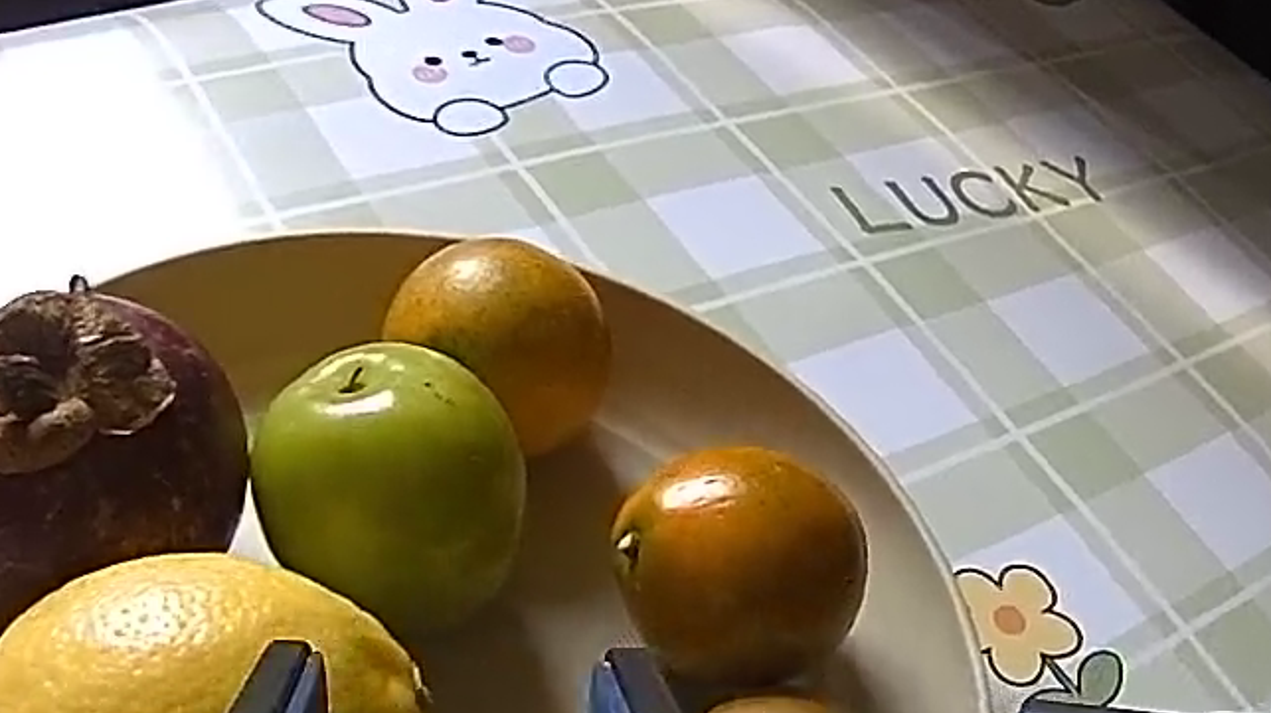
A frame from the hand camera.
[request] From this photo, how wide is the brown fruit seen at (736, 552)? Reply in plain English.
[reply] A gripper closing on the brown fruit seen at (736, 552) needs an opening of about 4.2 cm.
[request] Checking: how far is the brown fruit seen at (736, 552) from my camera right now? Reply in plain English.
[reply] The brown fruit seen at (736, 552) is at a depth of 22.6 cm.
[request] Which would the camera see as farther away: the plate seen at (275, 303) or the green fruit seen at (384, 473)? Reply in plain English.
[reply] For the plate seen at (275, 303) versus the green fruit seen at (384, 473), the deeper object is the plate.
